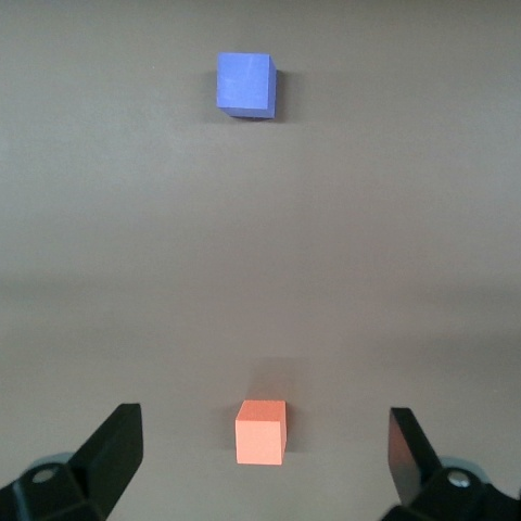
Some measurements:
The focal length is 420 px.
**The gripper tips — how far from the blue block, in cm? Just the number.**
41.4

